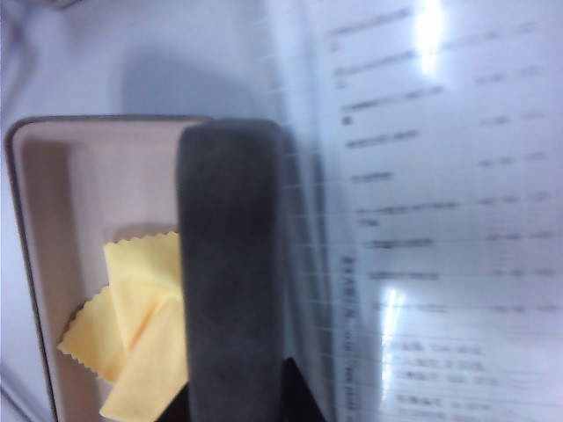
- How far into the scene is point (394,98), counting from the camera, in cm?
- 11.2 cm
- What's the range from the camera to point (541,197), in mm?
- 106 mm
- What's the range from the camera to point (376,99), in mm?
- 114 mm
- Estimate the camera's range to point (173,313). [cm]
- 14.5 cm
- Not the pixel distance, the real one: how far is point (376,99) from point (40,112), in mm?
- 134 mm
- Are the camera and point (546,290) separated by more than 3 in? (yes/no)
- Yes
